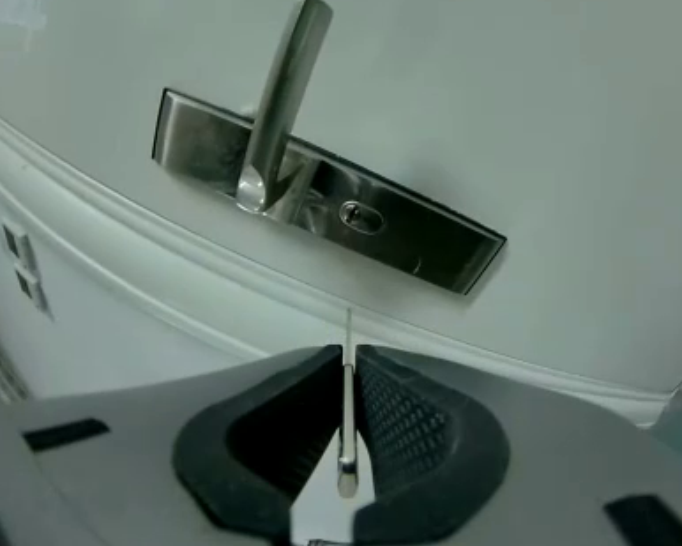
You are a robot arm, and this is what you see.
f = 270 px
Prompt: What's the z-distance of the keyhole from the camera in cm? If something is missing from the image, reply n/a.
Response: 21.2 centimetres

Prompt: does the camera sit more than 40 centimetres from the spot at pixel (117, 228)
(yes/no)
Response: no

